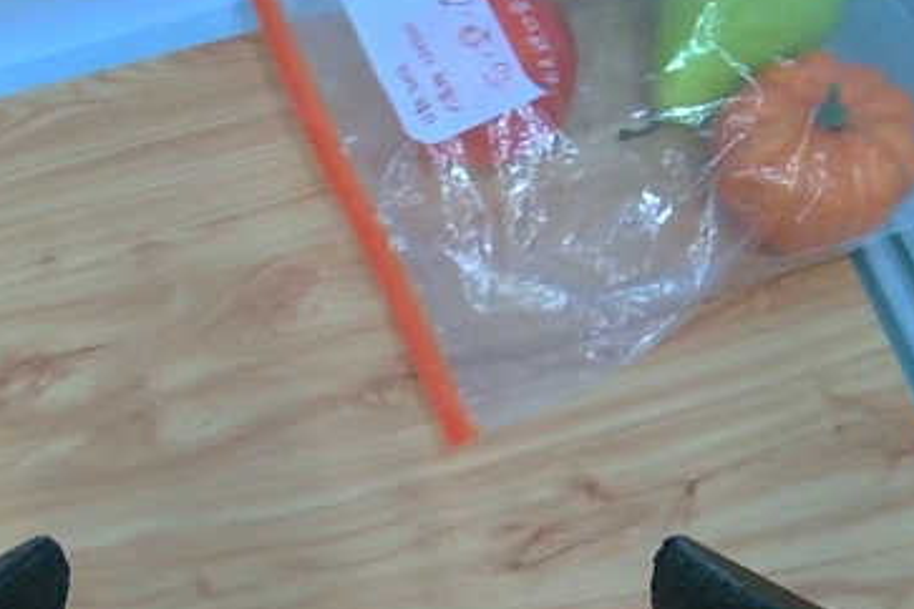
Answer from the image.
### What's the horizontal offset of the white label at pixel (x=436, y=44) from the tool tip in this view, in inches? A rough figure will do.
1 inch right

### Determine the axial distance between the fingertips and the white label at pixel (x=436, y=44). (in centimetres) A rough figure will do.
29 centimetres

